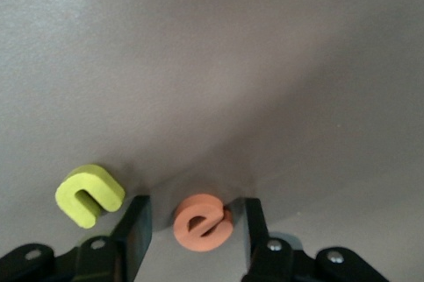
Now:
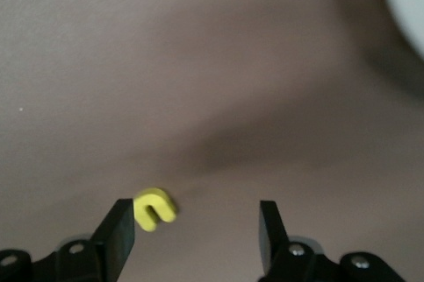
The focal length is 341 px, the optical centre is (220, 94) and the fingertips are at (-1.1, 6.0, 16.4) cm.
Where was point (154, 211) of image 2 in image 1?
[91, 197]
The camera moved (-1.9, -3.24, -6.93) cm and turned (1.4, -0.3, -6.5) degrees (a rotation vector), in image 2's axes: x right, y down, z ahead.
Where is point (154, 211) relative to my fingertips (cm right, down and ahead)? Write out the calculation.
In image 1: (91, 197)
Lens distortion: small
Corrected for the turn = (91, 197) rotated by (-1.4, 0.3, 6.5) degrees = (81, 191)
Disparity in x = 81 - 154 = -73 px
Pixels from centre = 81 - 220 = -139 px
Depth = (focal length * move right - pixels from centre * move ahead) / disparity = (341 * (-1.9) - (-139) * (-6.93)) / (-73) = (-647.9 - 963.27) / (-73) = -1611.17 / (-73) = 22.1 cm
Right of the camera = (x - centre x) * depth / focal length = (154 - 220) * 22.1 / 341 = -4.3 cm
Down from the camera = (y - centre y) * depth / focal length = (211 - 94) * 22.1 / 341 = 7.6 cm
Offset = (right, down, depth) - fingertips = (-4.3, 7.6, 22.1) - (-1.1, 6.0, 16.4) = (-3.2, 1.6, 5.7) cm
Between the fingers? no
